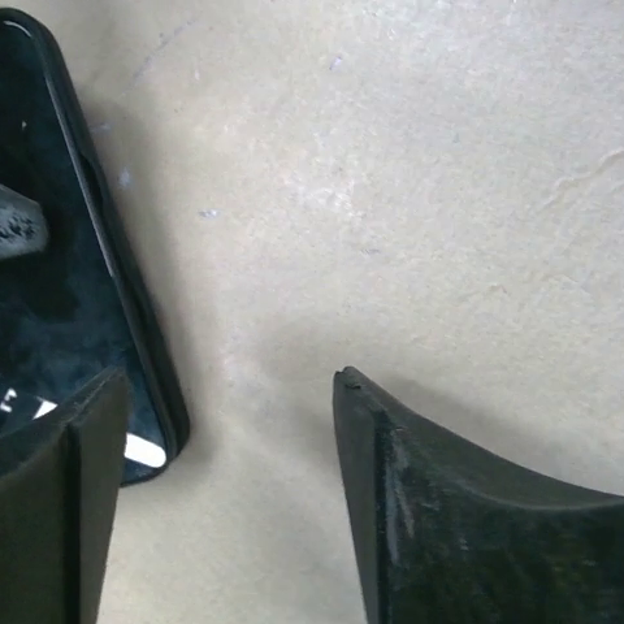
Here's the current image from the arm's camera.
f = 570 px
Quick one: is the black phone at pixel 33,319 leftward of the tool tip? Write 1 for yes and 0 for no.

1

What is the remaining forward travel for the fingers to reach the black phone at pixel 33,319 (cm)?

3.1

